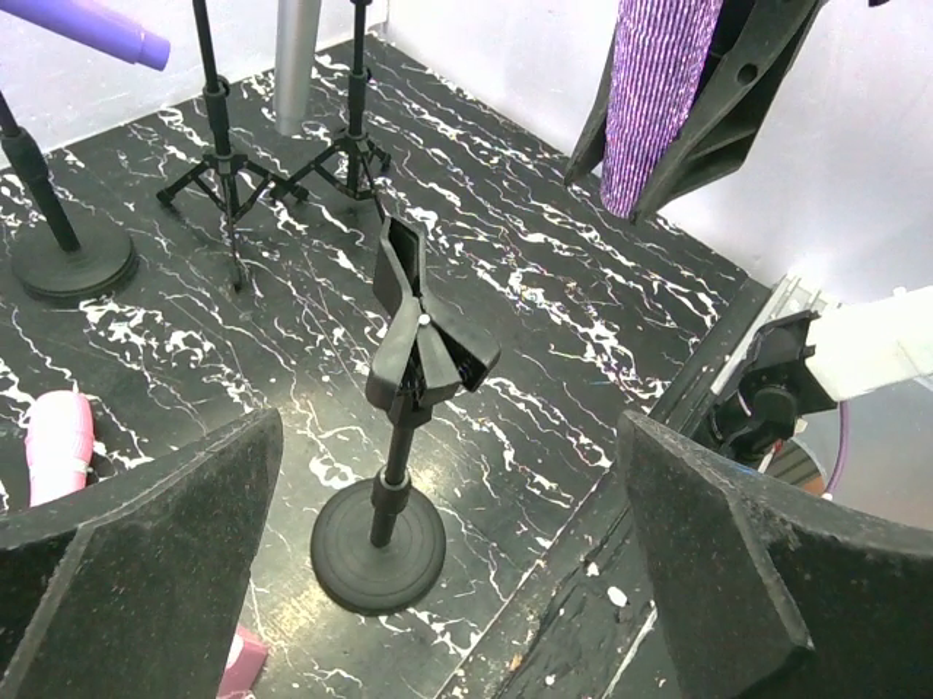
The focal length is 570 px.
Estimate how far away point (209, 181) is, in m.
0.67
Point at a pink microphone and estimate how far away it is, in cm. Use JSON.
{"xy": [60, 436], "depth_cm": 43.5}
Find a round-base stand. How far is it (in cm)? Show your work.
Location: (373, 581)
Edges: (312, 535), (442, 564)
Size in pixels = sqrt((442 - 312)^2 + (564 - 535)^2) = 133 px
Physical size ≈ 10.8 cm
Depth = focal length * physical size / size in pixels = 570 * 10.8 / 133 = 46.3 cm
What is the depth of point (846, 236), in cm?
68.7
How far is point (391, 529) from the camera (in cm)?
42.5
